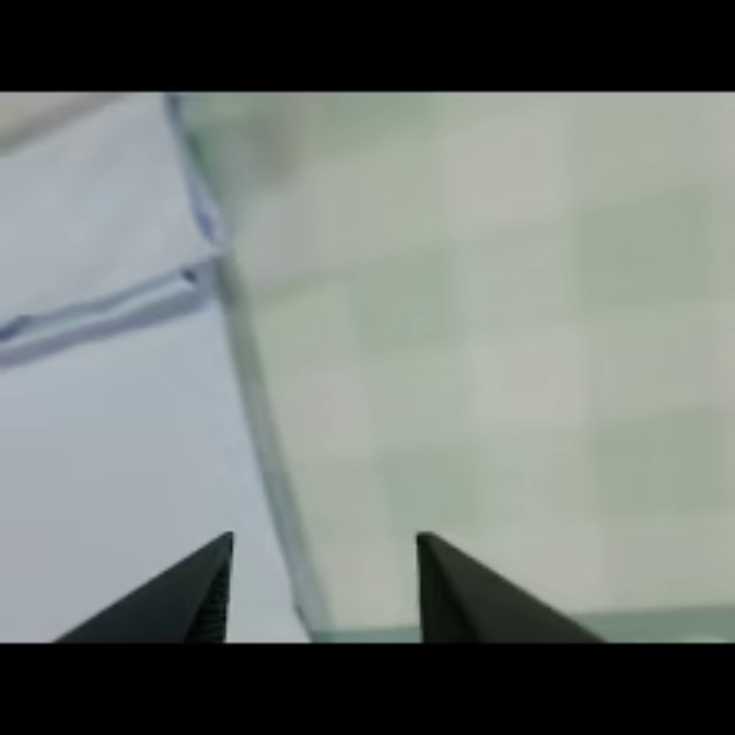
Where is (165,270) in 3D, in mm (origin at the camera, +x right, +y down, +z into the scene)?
(-66, -60, 325)

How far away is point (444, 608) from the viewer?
16.8cm

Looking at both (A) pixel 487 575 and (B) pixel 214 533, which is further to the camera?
(B) pixel 214 533

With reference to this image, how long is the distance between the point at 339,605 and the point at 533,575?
87mm

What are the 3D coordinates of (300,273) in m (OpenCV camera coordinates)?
(-0.008, -0.054, 0.304)

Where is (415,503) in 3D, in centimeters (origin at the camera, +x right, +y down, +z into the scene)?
(4.0, 4.0, 31.3)

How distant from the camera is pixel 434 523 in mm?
313

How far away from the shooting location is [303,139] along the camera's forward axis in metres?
0.290

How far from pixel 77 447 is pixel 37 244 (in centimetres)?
9.7

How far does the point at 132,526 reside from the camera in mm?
366

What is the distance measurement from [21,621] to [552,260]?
1.066ft

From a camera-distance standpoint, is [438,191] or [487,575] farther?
[438,191]

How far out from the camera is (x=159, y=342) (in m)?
0.335

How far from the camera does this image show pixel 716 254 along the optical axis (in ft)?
0.830

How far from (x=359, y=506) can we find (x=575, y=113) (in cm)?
17.2

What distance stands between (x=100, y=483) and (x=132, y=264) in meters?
0.109

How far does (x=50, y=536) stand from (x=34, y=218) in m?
0.158

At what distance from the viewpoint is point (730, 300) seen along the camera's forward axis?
0.255 metres

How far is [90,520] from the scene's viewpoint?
0.373m

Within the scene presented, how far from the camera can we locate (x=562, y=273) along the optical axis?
0.271 m
